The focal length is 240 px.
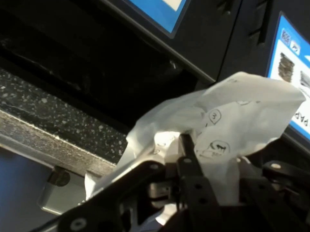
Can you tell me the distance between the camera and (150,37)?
32.0 cm

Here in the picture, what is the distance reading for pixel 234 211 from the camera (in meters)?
0.088

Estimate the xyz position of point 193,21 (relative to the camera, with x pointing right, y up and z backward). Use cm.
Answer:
(5.8, 14.2, -35.6)

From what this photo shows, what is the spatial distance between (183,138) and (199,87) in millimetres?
238

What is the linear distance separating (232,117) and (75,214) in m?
0.101

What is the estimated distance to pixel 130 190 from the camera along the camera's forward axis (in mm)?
99

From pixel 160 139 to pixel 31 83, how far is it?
145 millimetres

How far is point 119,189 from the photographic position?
99mm

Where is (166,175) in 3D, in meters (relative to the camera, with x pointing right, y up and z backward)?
(0.006, -0.030, -0.117)

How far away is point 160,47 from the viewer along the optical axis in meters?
0.329

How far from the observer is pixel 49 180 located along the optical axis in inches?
21.07

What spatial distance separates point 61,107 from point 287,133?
377 mm

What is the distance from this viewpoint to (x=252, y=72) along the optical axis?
0.403m

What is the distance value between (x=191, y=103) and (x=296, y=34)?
1.561ft

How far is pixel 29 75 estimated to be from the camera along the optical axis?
22.6 cm

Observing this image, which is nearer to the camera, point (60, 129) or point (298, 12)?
point (60, 129)

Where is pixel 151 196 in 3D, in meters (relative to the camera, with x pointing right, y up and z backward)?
(-0.002, -0.038, -0.112)

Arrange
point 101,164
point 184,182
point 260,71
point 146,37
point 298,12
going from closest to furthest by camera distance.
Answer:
point 184,182 → point 101,164 → point 146,37 → point 260,71 → point 298,12

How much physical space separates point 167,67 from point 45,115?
0.217 metres

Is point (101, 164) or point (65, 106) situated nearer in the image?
point (65, 106)

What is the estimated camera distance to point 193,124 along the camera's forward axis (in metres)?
0.147

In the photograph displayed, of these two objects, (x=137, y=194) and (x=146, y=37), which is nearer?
(x=137, y=194)

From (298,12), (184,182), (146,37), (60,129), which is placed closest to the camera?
(184,182)
